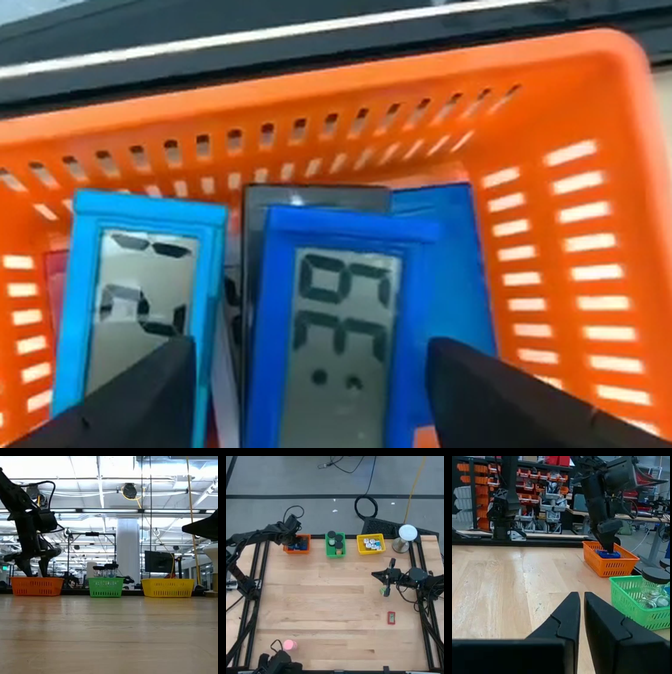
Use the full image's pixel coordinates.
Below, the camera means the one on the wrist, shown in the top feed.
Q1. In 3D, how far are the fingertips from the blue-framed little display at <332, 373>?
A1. 1.2 centimetres

